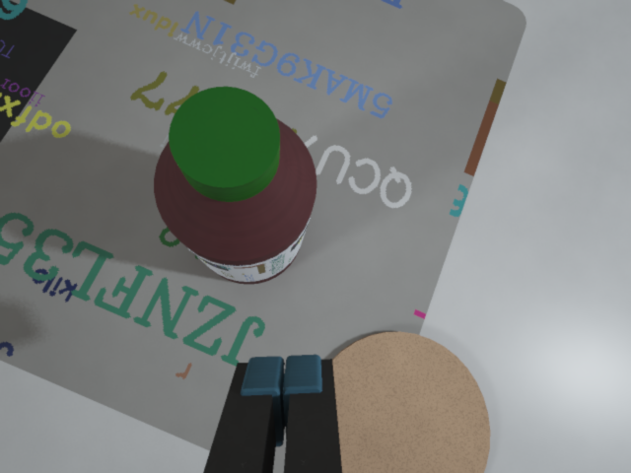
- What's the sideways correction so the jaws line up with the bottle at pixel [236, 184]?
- 0.5in to the left
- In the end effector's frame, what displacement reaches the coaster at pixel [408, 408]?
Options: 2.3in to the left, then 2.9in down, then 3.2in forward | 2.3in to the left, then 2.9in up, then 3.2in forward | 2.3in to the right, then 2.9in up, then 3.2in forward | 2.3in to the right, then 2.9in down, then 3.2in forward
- 2.3in to the right, then 2.9in down, then 3.2in forward
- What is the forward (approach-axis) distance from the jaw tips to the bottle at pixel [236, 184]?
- 0.4in
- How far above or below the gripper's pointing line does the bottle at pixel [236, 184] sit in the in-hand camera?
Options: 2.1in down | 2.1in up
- 2.1in up
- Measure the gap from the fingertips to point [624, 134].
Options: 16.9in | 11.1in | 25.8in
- 11.1in
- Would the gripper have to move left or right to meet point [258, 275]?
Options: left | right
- left
